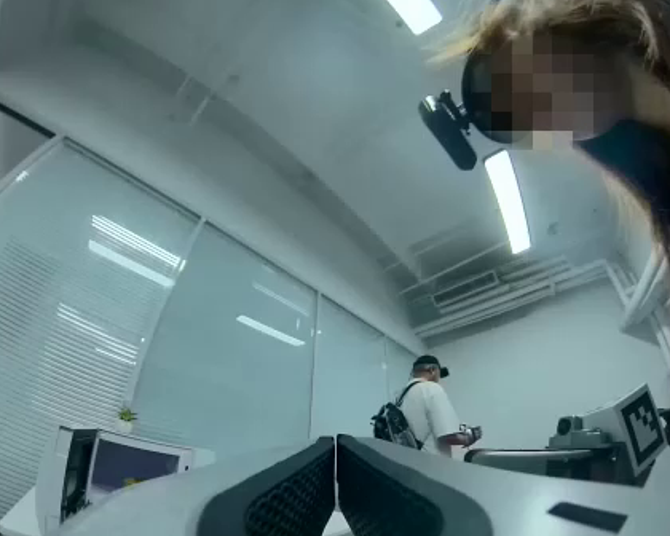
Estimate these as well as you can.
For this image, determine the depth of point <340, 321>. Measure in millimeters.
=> I'd say 2164 millimeters.
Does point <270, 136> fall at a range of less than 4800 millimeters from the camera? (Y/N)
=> Y.
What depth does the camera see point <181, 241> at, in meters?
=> Approximately 1.32 meters.
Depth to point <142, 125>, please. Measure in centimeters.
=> 140 centimeters.
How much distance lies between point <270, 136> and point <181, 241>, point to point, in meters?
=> Looks like 1.31 meters.
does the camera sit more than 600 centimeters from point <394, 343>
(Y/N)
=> N.
